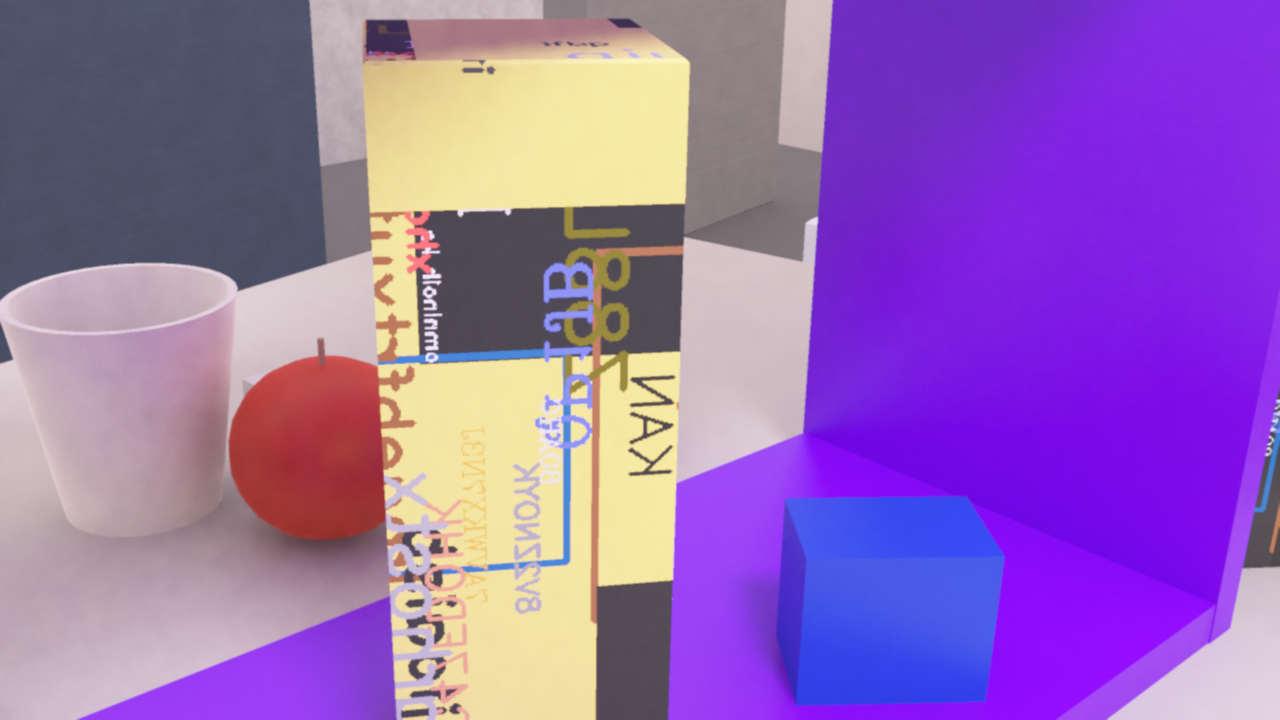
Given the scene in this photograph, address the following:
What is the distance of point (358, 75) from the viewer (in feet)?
13.732

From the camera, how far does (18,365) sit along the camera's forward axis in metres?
0.490

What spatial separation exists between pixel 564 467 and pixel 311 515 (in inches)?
8.16

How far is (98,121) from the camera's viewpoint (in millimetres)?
2177

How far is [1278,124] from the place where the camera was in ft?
1.317

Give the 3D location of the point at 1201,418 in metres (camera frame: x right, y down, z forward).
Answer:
(0.181, 0.019, 0.441)

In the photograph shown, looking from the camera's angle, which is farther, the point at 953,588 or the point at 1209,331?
the point at 1209,331

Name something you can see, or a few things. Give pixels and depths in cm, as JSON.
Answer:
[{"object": "block", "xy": [887, 600], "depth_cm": 38.4}, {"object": "box", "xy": [528, 360], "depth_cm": 29.3}]

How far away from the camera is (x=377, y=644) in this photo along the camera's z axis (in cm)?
42.0

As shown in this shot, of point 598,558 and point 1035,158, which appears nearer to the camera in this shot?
point 598,558

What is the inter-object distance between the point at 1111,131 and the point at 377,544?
296 millimetres

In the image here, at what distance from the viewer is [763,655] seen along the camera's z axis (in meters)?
0.419

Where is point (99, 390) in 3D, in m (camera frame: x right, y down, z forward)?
(-0.190, 0.011, 0.479)

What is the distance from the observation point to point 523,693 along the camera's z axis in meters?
0.323

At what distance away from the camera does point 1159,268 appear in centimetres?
43.9

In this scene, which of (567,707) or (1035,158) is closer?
(567,707)

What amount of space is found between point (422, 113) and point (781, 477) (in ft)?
0.977

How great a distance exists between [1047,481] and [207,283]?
0.328 metres
